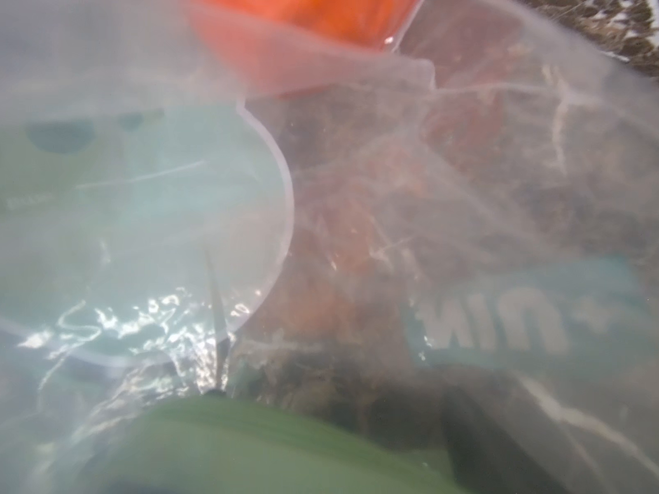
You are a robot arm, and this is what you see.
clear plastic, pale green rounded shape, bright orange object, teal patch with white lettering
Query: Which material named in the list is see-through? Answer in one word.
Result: Plastic
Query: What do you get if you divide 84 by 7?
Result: Dividing 84 by 7 gives 12.
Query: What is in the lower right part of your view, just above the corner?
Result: A teal patch with white lettering
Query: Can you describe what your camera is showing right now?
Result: I see a blurry close-up of crinkled clear plastic, with a pale green rounded shape on the left, something bright orange at the top and a teal patch with white lettering on the right.
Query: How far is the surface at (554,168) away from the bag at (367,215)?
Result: Best guess: 9.5 centimetres.
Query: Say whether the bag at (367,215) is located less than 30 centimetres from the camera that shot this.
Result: Yes
